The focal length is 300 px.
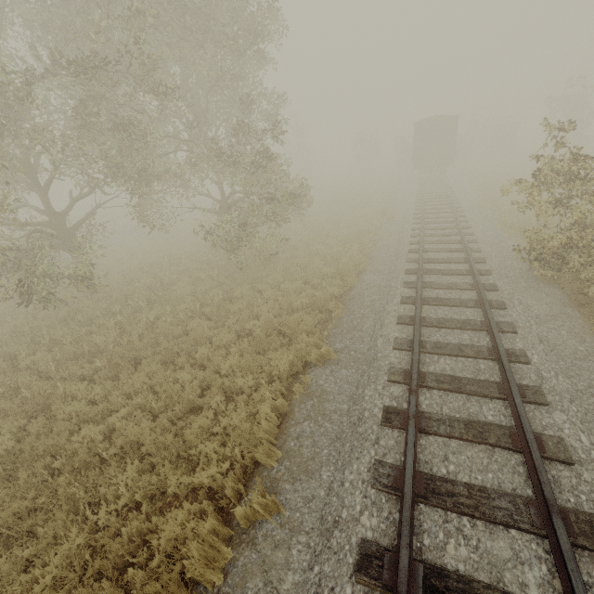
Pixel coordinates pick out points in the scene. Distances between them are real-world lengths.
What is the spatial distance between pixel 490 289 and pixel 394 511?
6751 millimetres

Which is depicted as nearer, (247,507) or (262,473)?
(247,507)

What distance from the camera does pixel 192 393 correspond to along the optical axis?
21.9ft

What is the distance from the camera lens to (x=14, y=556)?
4258 millimetres

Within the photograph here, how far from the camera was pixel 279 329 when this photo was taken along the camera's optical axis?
9250 mm

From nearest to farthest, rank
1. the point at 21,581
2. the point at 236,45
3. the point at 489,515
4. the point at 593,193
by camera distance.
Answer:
the point at 489,515 → the point at 21,581 → the point at 593,193 → the point at 236,45

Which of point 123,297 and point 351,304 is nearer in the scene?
point 351,304

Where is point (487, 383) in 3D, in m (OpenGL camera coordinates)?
(3.41, -1.55, -5.30)

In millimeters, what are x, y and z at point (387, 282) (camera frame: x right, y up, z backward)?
(2999, 477, -9844)

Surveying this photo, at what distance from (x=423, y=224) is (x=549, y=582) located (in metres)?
13.8

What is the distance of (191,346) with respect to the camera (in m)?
8.91

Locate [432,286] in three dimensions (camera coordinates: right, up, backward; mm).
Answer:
(4038, 317, -8820)

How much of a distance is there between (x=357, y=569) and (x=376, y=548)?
0.30 metres

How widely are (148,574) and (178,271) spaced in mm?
11887

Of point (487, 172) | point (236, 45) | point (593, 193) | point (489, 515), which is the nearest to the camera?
point (489, 515)

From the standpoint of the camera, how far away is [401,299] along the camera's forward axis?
8391 mm

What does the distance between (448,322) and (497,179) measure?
22.1 m

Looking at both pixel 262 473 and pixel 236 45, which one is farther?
pixel 236 45

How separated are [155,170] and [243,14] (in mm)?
6276

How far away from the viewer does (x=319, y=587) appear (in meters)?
3.26

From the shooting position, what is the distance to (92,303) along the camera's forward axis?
11.4 m

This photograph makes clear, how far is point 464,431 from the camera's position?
455 cm

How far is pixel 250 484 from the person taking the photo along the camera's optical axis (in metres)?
4.87
